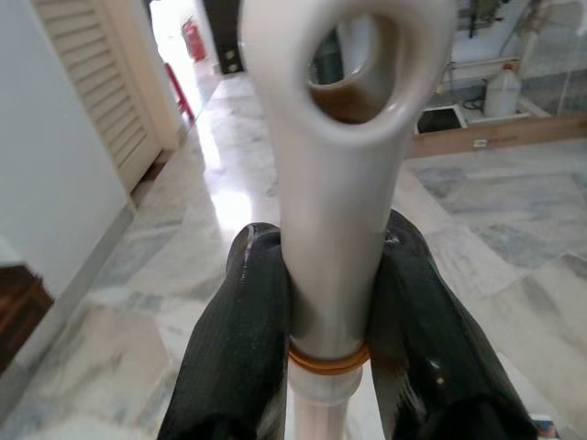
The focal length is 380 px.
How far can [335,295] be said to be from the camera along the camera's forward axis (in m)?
0.076

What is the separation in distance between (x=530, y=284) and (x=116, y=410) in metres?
1.090

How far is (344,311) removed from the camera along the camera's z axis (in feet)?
0.259

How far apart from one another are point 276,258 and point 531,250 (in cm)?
122.4

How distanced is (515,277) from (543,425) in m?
0.394

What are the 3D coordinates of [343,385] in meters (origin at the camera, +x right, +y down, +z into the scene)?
(0.012, 0.046, 0.102)

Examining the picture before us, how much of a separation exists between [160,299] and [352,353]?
3.906 feet

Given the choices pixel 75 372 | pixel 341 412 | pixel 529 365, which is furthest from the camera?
pixel 75 372

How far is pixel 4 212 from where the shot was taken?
97.5 centimetres

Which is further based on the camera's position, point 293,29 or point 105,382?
point 105,382

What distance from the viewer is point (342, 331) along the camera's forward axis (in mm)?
83

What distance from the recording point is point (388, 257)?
0.080m

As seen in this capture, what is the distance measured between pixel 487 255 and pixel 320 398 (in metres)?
1.139

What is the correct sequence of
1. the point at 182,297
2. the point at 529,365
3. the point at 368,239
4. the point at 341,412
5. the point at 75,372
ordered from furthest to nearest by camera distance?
the point at 182,297, the point at 75,372, the point at 529,365, the point at 341,412, the point at 368,239

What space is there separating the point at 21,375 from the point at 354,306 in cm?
120.9

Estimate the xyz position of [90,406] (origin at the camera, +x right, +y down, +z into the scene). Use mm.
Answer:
(-502, 459, 902)

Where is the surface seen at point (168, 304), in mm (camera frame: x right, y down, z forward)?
(-397, 268, 1147)

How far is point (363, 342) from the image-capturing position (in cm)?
9.0

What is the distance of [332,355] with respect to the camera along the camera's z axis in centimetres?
8.7

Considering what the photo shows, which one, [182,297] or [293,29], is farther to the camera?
[182,297]

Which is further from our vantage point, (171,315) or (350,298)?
(171,315)

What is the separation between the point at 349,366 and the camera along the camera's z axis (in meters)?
0.092

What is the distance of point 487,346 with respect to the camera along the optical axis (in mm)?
74
